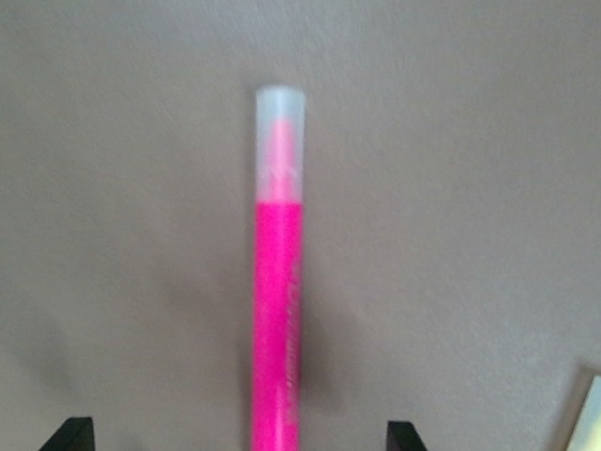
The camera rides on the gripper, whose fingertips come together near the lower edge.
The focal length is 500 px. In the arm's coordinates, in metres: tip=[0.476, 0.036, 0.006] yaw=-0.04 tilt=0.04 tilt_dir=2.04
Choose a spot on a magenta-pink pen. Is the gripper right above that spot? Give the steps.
Magenta-pink pen: pixel (278, 346)
Where the gripper would land: (247, 425)
Gap right in the picture ≈ 0.011 m
Gap up in the picture ≈ 0.029 m
Picture right, in the arm's axes = (cos(yaw), sin(yaw)) = (cos(-0.04), sin(-0.04)) = (0.999, -0.040)
Picture up, in the arm's axes = (-sin(yaw), cos(yaw)) = (0.040, 0.999)
Move = gap right · picture right + gap up · picture up = 0.011 · (0.999, -0.040) + 0.029 · (0.040, 0.999) = (0.012, 0.029) m
Goal = tip + move = (0.476, 0.036) + (0.012, 0.029) = (0.488, 0.065) m
Distance to move = √(0.012² + 0.029²) = 0.031 m
Lined up (within 0.02 m)? 0.031 ≥ 0.02, so no
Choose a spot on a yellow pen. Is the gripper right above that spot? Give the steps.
Yellow pen: pixel (593, 449)
Where the gripper would land: (247, 425)
Gap right in the picture ≈ 0.116 m
Gap up in the picture ≈ -0.007 m
Picture right, in the arm's axes = (cos(yaw), sin(yaw)) = (cos(-0.04), sin(-0.04)) = (0.999, -0.040)
Picture up, in the arm's axes = (-sin(yaw), cos(yaw)) = (0.040, 0.999)
Move = gap right · picture right + gap up · picture up = 0.116 · (0.999, -0.040) + (-0.007) · (0.040, 0.999) = (0.116, -0.012) m
Goal = tip + move = (0.476, 0.036) + (0.116, -0.012) = (0.592, 0.024) m
Distance to move = √(0.116² + (-0.012)²) = 0.117 m
Lined up (within 0.02 m)? 0.117 ≥ 0.02, so no
